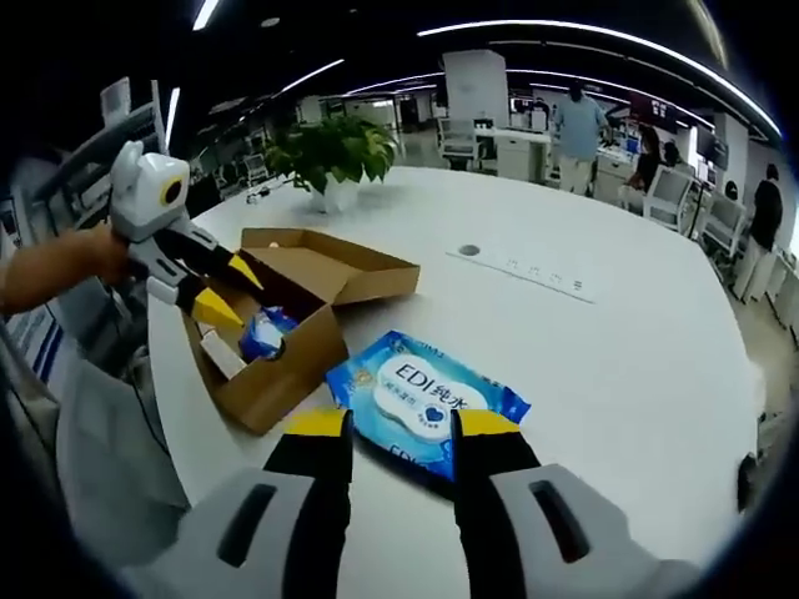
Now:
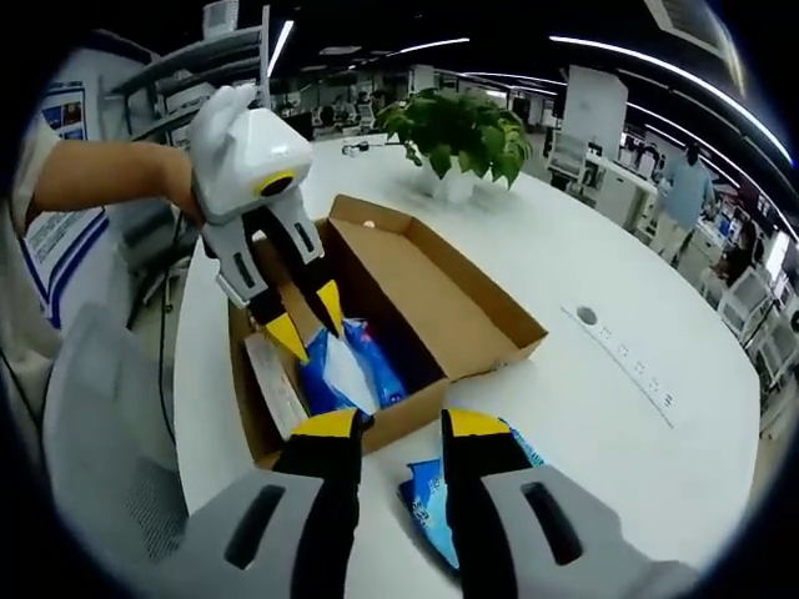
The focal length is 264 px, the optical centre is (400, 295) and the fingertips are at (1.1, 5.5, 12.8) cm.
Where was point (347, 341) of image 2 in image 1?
[270, 320]
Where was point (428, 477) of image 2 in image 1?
[341, 381]
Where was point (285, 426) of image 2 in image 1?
[230, 373]
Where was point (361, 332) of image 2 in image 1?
[279, 314]
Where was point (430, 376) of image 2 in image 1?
[317, 307]
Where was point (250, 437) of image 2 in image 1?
[211, 392]
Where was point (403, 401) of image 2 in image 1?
[300, 324]
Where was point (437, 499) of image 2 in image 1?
[355, 398]
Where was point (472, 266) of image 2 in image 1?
[356, 246]
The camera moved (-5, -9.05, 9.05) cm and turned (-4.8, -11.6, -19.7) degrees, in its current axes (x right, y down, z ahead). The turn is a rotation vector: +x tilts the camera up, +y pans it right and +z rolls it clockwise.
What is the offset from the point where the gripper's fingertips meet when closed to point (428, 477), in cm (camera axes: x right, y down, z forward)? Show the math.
In image 1: (341, 381)
Lens distortion: too large to triangulate
Depth by eye ≈ 16.4 cm
Right of the camera ≈ 2.1 cm
Down from the camera ≈ 13.8 cm
Offset = (right, down, depth) - fingertips = (2.1, 13.8, 16.4) - (1.1, 5.5, 12.8) = (1.0, 8.3, 3.6) cm
Is that point where the fingertips would close? no
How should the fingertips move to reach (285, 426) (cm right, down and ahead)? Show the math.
In image 1: (230, 373)
Lens distortion: too large to triangulate
Depth by eye ≈ 17.2 cm
Right of the camera ≈ -9.0 cm
Down from the camera ≈ 10.2 cm
Offset = (right, down, depth) - fingertips = (-9.0, 10.2, 17.2) - (1.1, 5.5, 12.8) = (-10.1, 4.7, 4.4) cm
Is that point where the fingertips would close? no
